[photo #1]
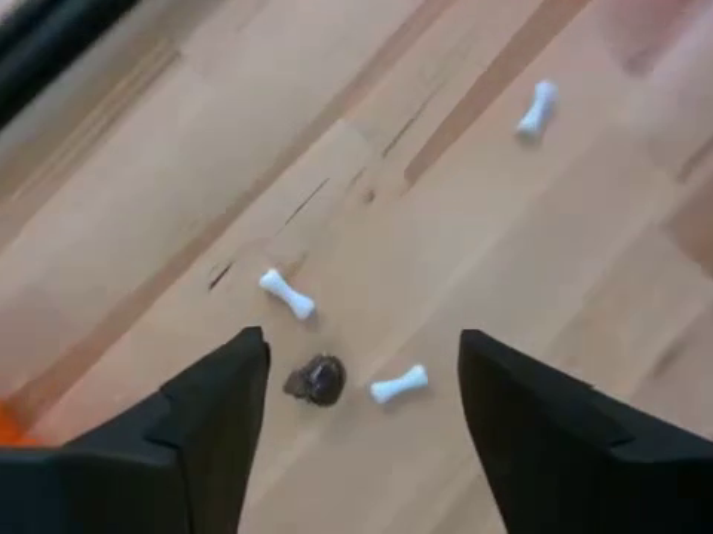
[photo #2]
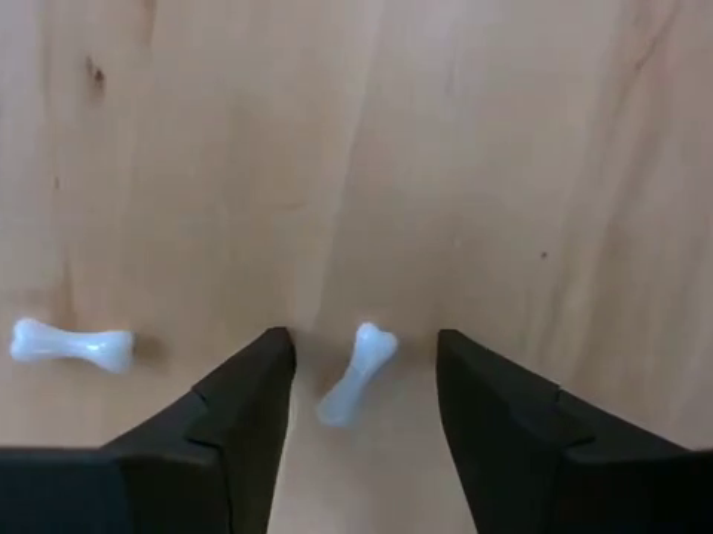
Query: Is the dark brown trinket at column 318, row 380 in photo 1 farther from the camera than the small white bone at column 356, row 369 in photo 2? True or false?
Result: true
